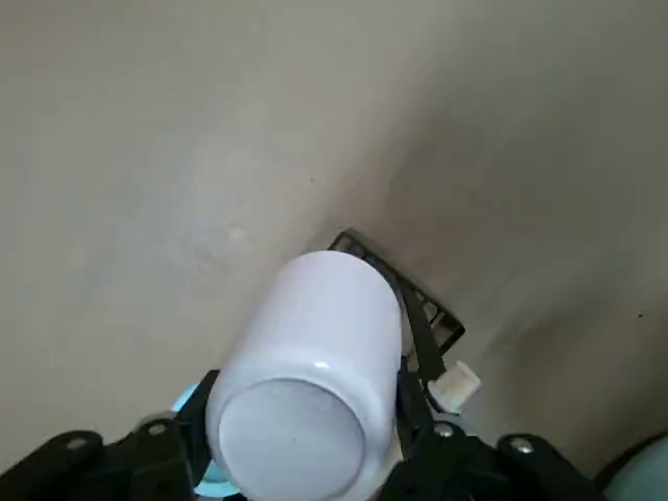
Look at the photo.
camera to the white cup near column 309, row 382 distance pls 4.5 inches.
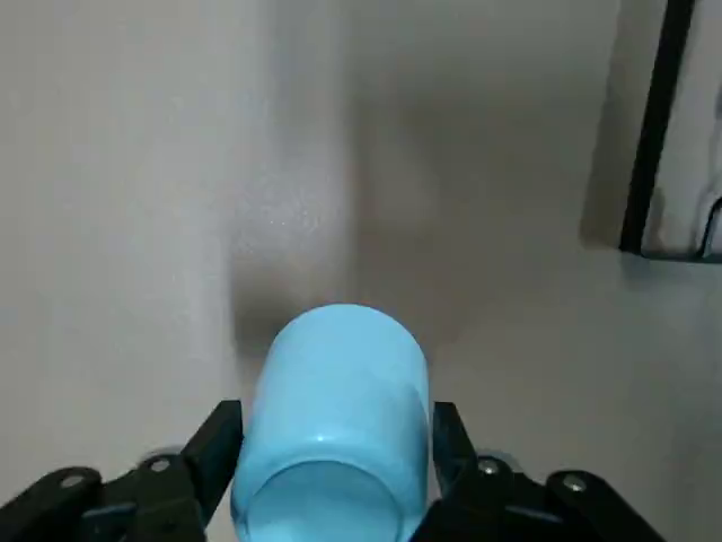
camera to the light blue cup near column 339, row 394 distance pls 5.0 inches.
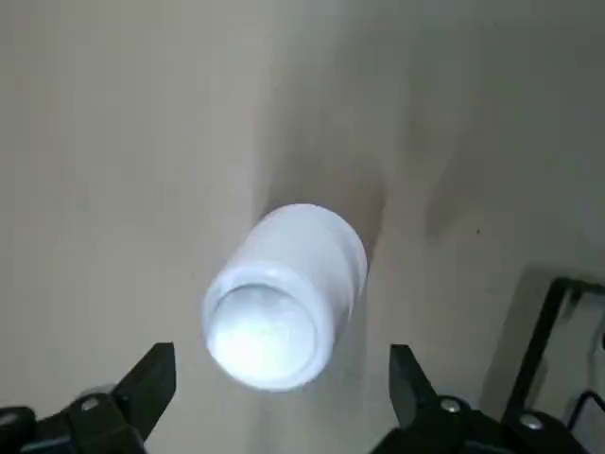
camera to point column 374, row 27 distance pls 7.3 inches.
